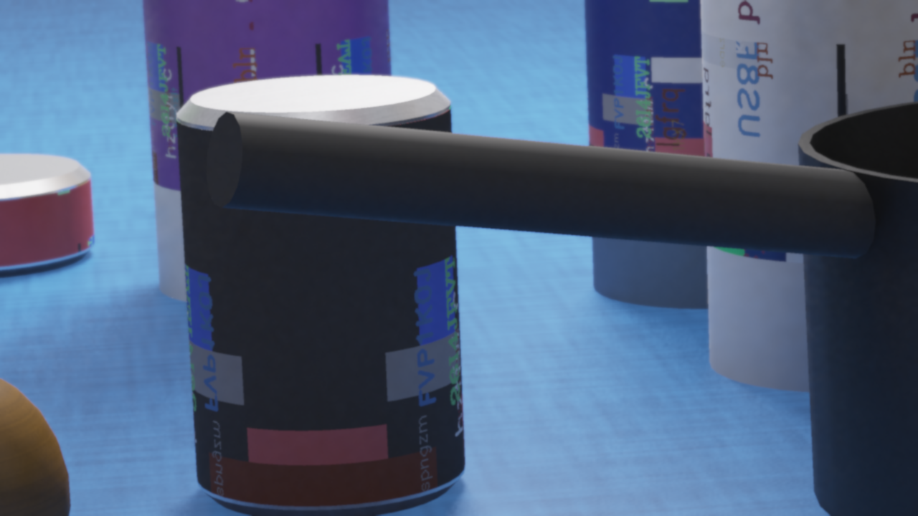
The can at pixel (320,325) lies at roughly 82.8 cm from the camera.
From where the picture was taken, the spot at (273,68) is about 109.9 cm away.
Seen from the camera, the spot at (580,119) lies at a depth of 151.0 cm.
In camera coordinates, the spot at (267,213) has a depth of 82.4 cm.
The segment joining the spot at (464,380) and the can at pixel (320,325) has a length of 17.2 cm.
From where the picture was taken, the spot at (125,373) is about 102.3 cm away.
The photo places the spot at (464,380) at a depth of 99.4 cm.
In this image, the depth of the spot at (645,127) is roughly 107.8 cm.
